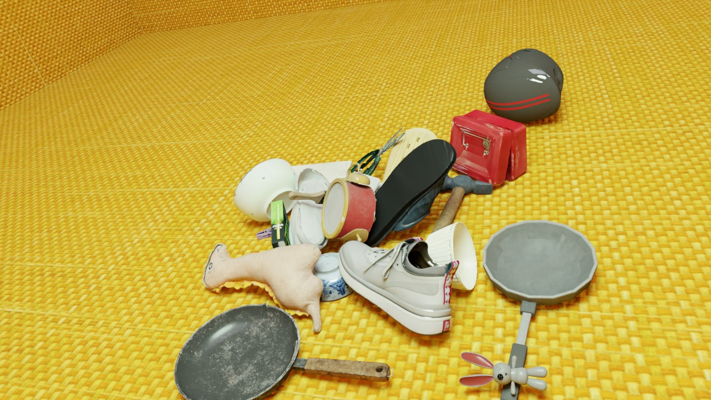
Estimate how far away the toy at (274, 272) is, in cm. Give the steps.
Edge pixels: (203, 284), (322, 284)
True size across the view ≈ 21.6 cm
Size in pixels = 322 - 203 = 119 px
Focal length ≈ 510 px
Distance from the camera = focal length · true size / size in pixels = 510 · 21.6 / 119 = 92.6 cm
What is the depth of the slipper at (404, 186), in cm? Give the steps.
Edge pixels: (365, 242), (456, 155)
True size across the view ≈ 24.7 cm
Size in pixels = √((456 - 365)² + (242 - 155)²) = 126 px
Distance from the camera = focal length · true size / size in pixels = 510 · 24.7 / 126 = 100.0 cm
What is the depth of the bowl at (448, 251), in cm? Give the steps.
Edge pixels: (443, 227), (470, 290)
True size across the view ≈ 11.7 cm
Size in pixels = √((470 - 443)² + (290 - 227)²) = 69 px
Distance from the camera = focal length · true size / size in pixels = 510 · 11.7 / 69 = 86.5 cm
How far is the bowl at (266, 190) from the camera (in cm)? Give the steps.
Edge pixels: (266, 160), (266, 222)
True size across the view ≈ 13.6 cm
Size in pixels = 222 - 160 = 62 px
Distance from the camera = focal length · true size / size in pixels = 510 · 13.6 / 62 = 111.9 cm
